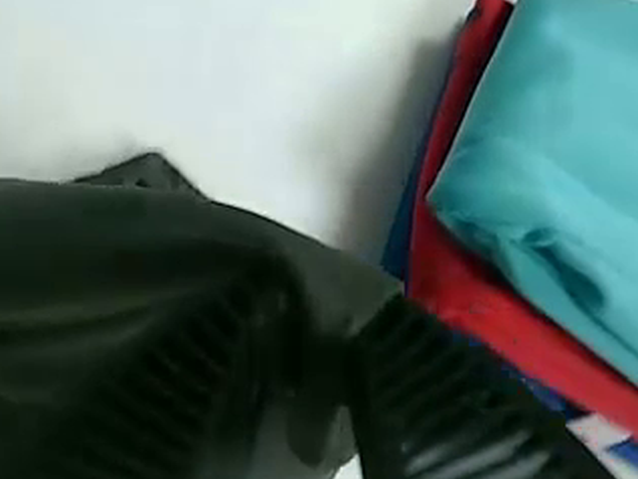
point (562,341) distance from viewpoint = 27.2 centimeters.
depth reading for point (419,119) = 34.1 centimeters.
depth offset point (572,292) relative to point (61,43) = -5.9 centimeters.
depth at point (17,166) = 29.7 centimeters.
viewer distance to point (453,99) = 31.2 centimeters.
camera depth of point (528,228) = 25.0 centimeters.
